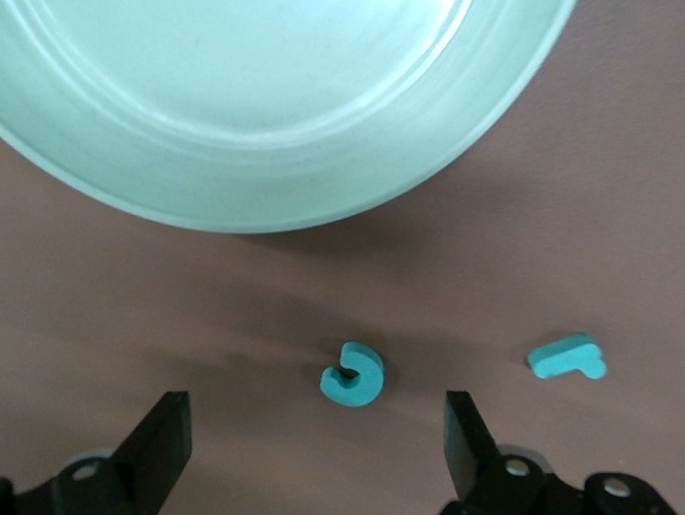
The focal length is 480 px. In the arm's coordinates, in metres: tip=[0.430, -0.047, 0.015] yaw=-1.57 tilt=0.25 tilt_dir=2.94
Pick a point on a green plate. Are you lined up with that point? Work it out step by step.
Green plate: pixel (243, 78)
Going straight down, the gripper lands at: (324, 359)
Error right in the image ≈ -0.023 m
Error up in the image ≈ 0.107 m
Image right, in the arm's axes = (cos(yaw), sin(yaw)) = (cos(-1.57), sin(-1.57)) = (0.001, -1.000)
Image up, in the arm's axes = (-sin(yaw), cos(yaw)) = (1.000, 0.001)
Move = error right × image right + error up × image up = -0.023 × (0.001, -1.000) + 0.107 × (1.000, 0.001) = (0.107, 0.023) m
Goal = tip + move = (0.430, -0.047) + (0.107, 0.023) = (0.537, -0.024) m
Length of the move = √(0.107² + 0.023²) = 0.109 m
Lined up (within 0.02 m)? 0.109 ≥ 0.02, so no
